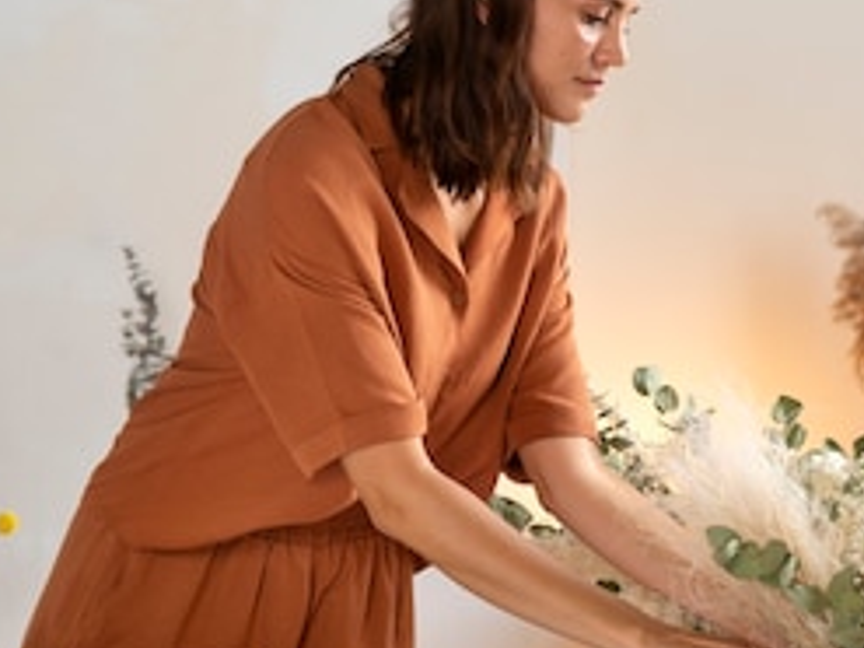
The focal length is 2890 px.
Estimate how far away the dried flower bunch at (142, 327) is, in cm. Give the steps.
Edges: (125, 245), (139, 402)
Physical size ≈ 21.7 cm
Size in pixels = √((139 - 125)² + (402 - 245)²) = 158 px
Distance from the camera = focal length · physical size / size in pixels = 2890 · 21.7 / 158 = 396.9 cm
